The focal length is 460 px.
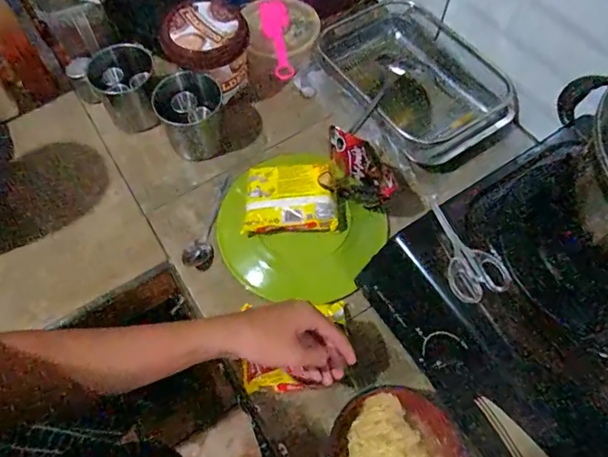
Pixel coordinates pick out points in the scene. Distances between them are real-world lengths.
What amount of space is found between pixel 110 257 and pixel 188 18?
15.24 inches

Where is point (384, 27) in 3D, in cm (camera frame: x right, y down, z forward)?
(14.5, -36.3, 83.1)

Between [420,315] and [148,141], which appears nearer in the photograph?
[420,315]

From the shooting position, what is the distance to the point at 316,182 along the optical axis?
629mm

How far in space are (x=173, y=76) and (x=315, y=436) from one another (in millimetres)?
541

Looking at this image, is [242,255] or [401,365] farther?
[242,255]

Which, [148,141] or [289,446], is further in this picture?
[148,141]

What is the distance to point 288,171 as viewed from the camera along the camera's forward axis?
0.642 meters

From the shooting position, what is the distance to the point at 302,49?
781 millimetres

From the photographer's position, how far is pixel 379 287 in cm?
56.3

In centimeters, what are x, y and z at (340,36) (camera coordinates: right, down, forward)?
(6.3, -33.5, 80.1)

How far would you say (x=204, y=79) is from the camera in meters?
0.695

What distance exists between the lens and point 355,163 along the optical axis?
675mm

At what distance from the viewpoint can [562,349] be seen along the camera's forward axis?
49.6cm

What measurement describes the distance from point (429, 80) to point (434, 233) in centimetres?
30.5

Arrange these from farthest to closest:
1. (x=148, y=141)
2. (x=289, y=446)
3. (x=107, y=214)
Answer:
(x=148, y=141)
(x=107, y=214)
(x=289, y=446)

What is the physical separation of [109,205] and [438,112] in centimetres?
54.4

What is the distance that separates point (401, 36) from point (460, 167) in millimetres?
282

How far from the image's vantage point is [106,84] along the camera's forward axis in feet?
2.326

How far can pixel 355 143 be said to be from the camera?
2.147 feet

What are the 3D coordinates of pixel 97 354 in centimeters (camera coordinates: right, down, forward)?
(-17.8, 10.9, 39.1)

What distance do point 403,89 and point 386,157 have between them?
4.26 inches

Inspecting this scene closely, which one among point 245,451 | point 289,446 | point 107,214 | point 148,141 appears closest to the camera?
point 289,446
